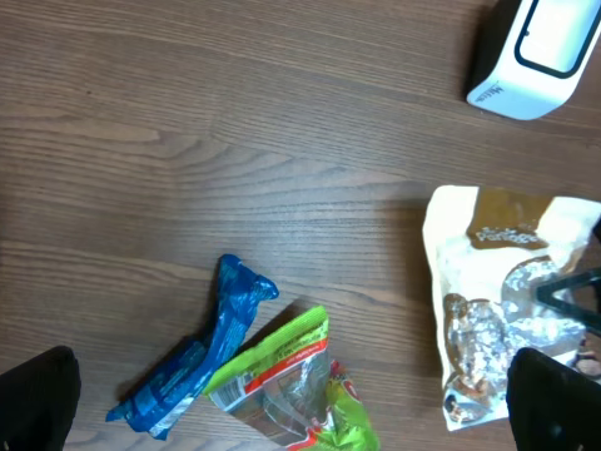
Question: Camera-to-pixel [395, 346] range? Measure in centimetres.
Answer: 42.5

Question: How far from the camera would you say pixel [41, 203] is? Measure in centimetres.
Answer: 35.9

Question: Please give distance of pixel [327, 46] from pixel [293, 95]. Measure in centimetres.
Answer: 6.4

